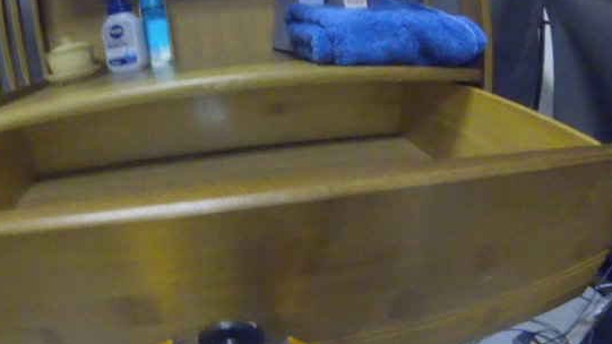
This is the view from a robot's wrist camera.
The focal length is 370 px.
Question: Could you tell me how far apart the folded blue towel located at <385, 33> and the spot at pixel <160, 88> really are (cm)? Leave out the unit.
Answer: 19.2

Question: Taking the spot at pixel <513, 214> as the reference, how far behind it is the folded blue towel located at <385, 33> in depth (cm)? Leave out the unit.
Answer: 14.7

Question: From the camera's point of view, is the small cream jar located at <71, 58> or the countertop located at <197, 86> farther away?
Answer: small cream jar

